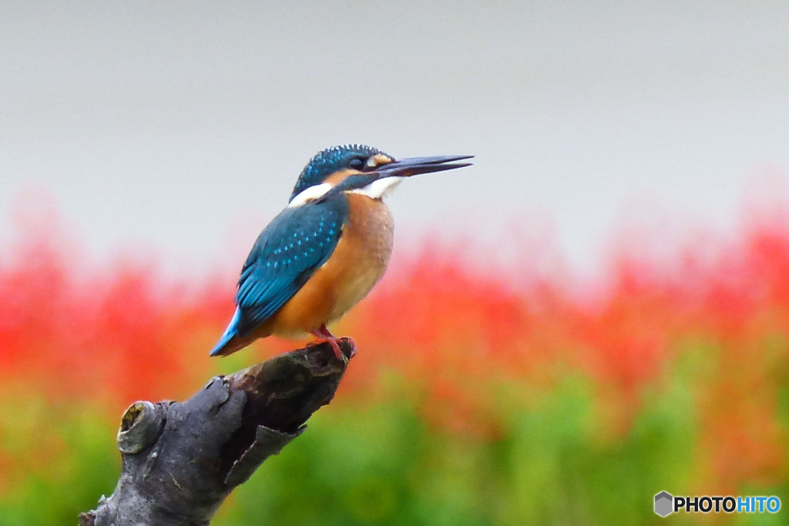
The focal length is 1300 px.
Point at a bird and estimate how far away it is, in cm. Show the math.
Location: (322, 246)
Edge pixels: (225, 355), (393, 159)
Span in the image = sqrt((393 - 225)^2 + (355 - 159)^2) = 258 px
Actual span ≈ 11.5 cm
Distance from the camera = focal length * actual span / span in the image = 1300 * 11.5 / 258 = 57.9 cm
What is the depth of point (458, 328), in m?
0.75
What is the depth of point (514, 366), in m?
0.76
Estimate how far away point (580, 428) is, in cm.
73.8
